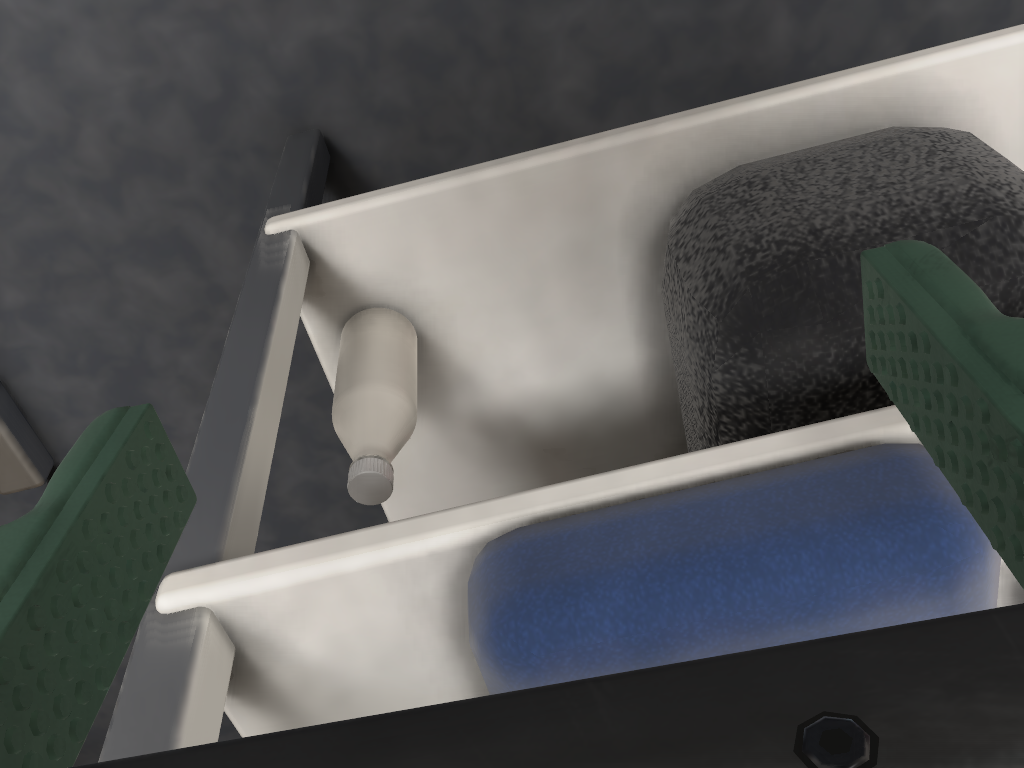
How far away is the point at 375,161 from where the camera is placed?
0.994 meters

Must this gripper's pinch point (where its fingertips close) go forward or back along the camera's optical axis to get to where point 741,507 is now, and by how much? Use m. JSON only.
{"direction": "forward", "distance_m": 0.240}

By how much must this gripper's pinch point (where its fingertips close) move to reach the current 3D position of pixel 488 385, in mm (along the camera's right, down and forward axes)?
(-21, 2, 730)

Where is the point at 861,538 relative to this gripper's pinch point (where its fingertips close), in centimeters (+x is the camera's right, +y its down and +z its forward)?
(13.5, 5.9, 21.7)

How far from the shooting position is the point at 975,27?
3.164 feet

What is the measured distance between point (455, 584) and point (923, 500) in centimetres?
21.0

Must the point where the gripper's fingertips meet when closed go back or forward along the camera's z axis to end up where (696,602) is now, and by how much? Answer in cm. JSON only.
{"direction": "forward", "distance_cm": 22.0}

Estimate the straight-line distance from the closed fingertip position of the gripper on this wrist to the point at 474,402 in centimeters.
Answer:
74.0

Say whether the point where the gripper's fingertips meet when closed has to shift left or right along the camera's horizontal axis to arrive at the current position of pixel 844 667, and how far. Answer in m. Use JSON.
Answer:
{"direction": "right", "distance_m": 0.022}

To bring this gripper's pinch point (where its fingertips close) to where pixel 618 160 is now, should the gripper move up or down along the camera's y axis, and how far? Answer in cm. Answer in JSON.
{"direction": "up", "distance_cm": 17.7}

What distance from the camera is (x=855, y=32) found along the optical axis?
958mm

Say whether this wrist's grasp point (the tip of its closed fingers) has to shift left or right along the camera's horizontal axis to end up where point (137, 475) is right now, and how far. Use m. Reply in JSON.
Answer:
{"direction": "left", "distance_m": 0.055}

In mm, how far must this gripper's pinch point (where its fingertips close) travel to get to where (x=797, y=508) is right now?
264

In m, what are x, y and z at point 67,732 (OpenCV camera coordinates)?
(-0.053, 0.042, 0.116)

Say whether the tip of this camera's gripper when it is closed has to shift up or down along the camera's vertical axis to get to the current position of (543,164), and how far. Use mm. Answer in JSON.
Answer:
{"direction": "up", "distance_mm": 174}

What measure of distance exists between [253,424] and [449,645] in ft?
0.607

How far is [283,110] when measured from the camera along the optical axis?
3.139 ft

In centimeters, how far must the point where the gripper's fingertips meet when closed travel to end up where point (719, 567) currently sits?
24.7

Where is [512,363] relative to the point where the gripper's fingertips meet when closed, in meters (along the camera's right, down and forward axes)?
(0.001, -0.018, 0.718)

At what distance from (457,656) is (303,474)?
2.540 ft
